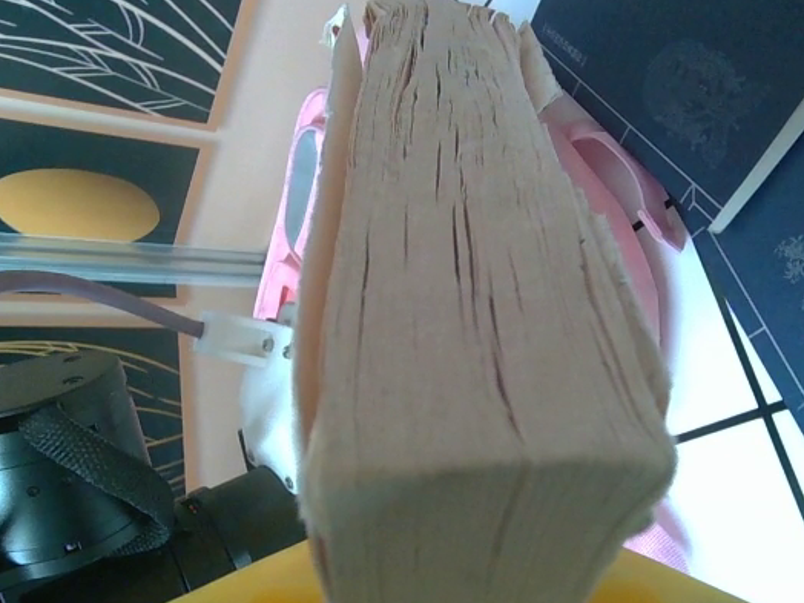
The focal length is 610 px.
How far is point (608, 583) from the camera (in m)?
0.07
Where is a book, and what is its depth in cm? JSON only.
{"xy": [482, 376], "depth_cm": 5.1}
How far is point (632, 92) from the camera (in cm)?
27.2
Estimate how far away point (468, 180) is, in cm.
6.8
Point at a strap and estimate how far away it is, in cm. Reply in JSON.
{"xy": [52, 433], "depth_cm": 18.0}
